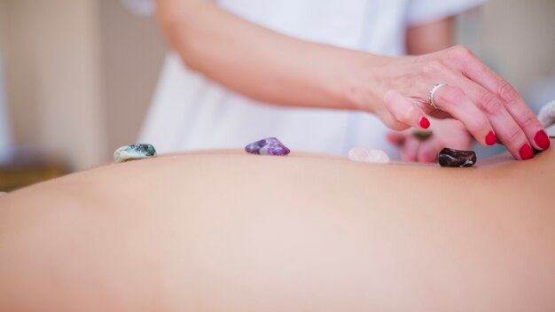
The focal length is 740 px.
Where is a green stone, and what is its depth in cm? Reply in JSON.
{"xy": [134, 152], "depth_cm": 56.1}
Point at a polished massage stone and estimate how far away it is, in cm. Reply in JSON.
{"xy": [268, 147], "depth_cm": 58.4}
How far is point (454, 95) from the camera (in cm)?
58.2
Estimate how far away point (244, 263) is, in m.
0.44
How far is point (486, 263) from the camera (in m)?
0.44
